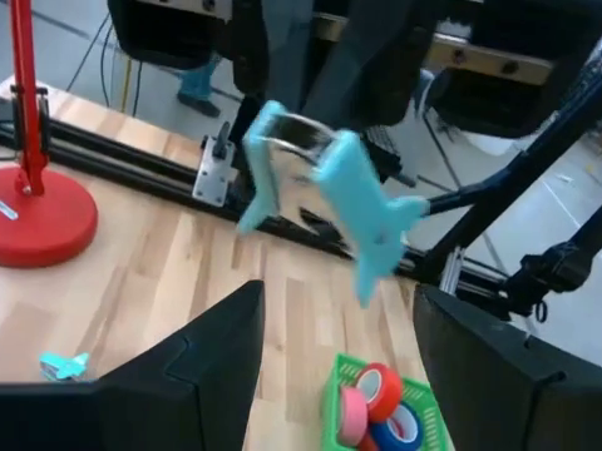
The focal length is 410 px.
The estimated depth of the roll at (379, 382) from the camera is 47.1 centimeters.
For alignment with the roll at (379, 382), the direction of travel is right.
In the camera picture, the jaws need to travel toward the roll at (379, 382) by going down.
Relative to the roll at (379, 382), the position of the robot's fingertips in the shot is higher.
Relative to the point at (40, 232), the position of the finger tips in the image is lower.
